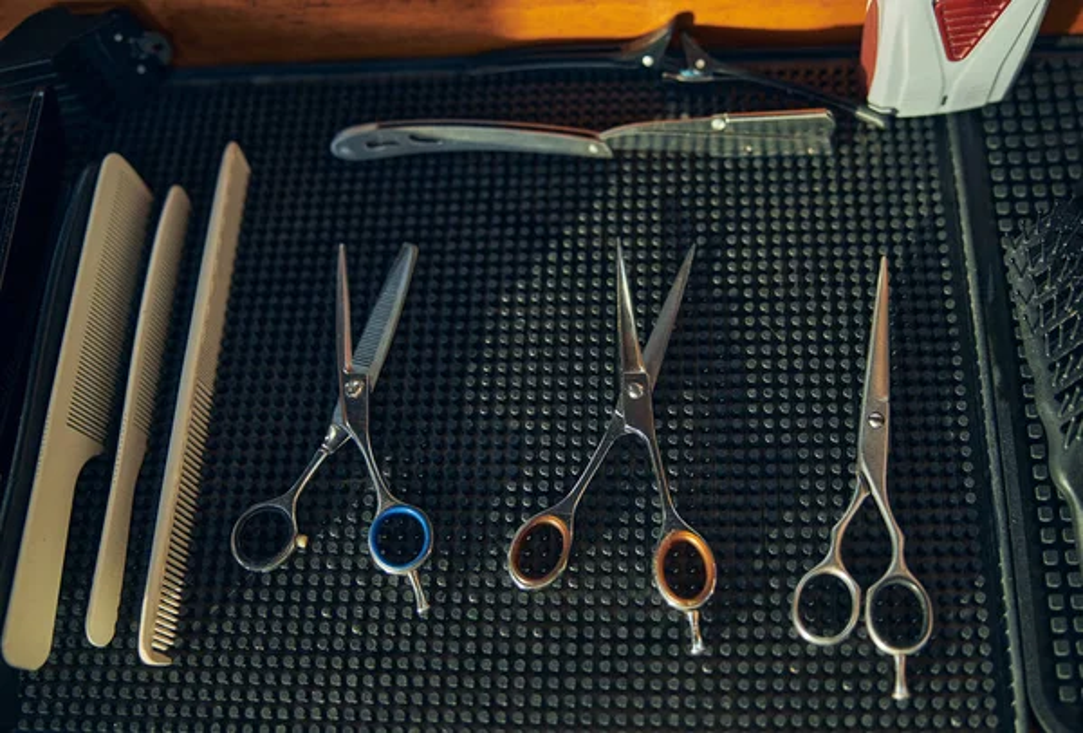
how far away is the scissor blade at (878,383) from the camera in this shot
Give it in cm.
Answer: ~59.1 cm
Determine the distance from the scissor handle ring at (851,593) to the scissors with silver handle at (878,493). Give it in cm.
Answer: ~3.9 cm
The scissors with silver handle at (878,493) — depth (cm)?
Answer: ~57.7 cm
